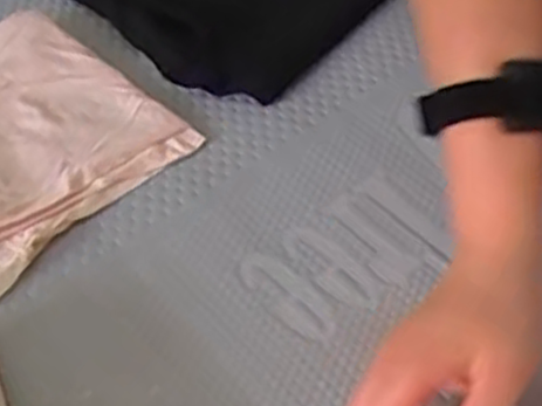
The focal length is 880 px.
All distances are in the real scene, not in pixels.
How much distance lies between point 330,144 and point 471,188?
206 mm

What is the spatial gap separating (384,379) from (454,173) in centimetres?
10.9

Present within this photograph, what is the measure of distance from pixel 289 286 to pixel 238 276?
0.113 ft

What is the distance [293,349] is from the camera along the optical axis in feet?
1.708

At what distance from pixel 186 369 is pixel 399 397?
15.7 centimetres

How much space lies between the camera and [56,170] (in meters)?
0.615

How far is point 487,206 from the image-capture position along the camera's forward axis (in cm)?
42.2

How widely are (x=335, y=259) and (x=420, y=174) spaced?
8.9cm

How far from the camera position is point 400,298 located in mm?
538

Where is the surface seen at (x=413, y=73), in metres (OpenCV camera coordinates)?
(0.110, -0.100, 0.664)

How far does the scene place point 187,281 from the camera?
56.0 cm

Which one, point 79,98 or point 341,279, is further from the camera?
point 79,98

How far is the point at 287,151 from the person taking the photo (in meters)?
0.626

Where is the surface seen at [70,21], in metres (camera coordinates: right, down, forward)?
(-0.168, -0.153, 0.747)

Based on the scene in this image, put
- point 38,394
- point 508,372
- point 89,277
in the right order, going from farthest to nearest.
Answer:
1. point 89,277
2. point 38,394
3. point 508,372

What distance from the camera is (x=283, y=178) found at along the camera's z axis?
608mm

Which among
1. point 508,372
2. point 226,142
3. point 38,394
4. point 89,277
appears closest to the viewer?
point 508,372

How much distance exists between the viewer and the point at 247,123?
2.112 feet

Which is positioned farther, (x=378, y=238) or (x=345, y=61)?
(x=345, y=61)

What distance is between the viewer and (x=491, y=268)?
0.410 metres

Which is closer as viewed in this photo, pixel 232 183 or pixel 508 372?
pixel 508 372

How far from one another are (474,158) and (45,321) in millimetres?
283

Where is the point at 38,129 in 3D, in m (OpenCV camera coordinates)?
(-0.169, -0.054, 0.649)
